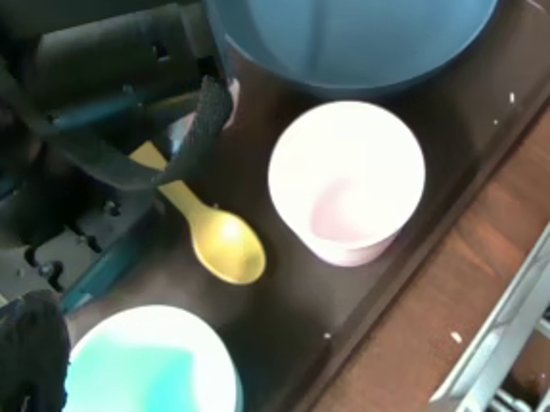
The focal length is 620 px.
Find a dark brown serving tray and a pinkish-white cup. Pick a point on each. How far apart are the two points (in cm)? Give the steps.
Dark brown serving tray: at (313, 299), depth ≈ 35.8 cm
Pinkish-white cup: at (347, 167), depth ≈ 30.7 cm
Difference across the image ≈ 8.3 cm
Depth difference = 35.8 - 30.7 = 5.1 cm
Distance = √(difference across the image² + depth difference²) = √(8.3² + 5.1²) = 9.7 cm
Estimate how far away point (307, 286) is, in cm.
36.1
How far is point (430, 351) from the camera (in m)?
0.35
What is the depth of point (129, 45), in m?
0.17
